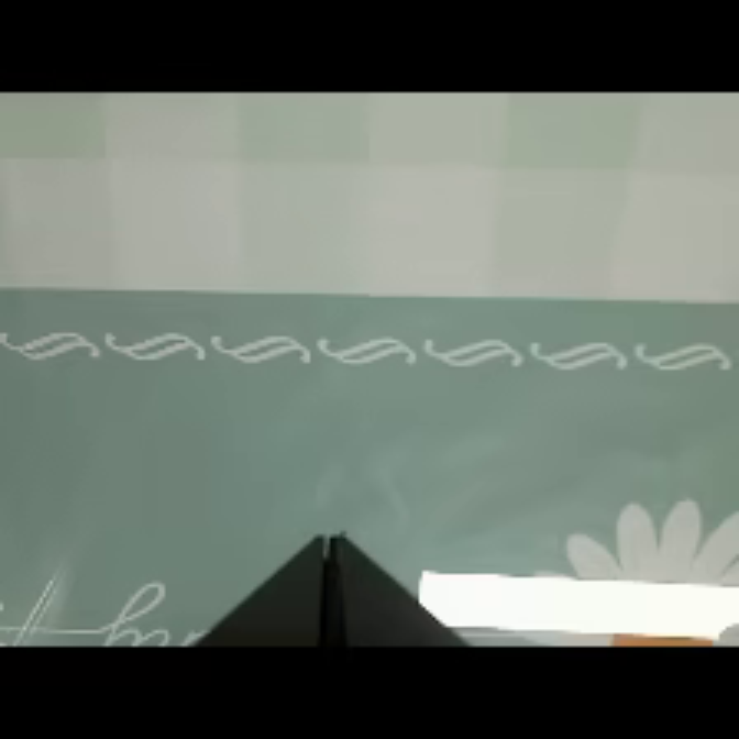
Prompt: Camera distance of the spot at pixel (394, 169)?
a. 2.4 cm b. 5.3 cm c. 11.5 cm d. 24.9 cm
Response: d

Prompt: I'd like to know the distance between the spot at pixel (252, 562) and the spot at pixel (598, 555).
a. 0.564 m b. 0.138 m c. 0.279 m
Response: b

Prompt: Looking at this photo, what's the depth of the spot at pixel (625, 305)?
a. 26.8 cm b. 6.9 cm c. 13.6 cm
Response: a

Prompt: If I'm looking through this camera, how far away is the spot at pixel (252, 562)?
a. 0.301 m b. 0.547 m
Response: a

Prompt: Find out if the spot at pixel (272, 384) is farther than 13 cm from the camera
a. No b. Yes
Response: b

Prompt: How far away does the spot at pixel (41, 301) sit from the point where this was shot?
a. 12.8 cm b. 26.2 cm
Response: b

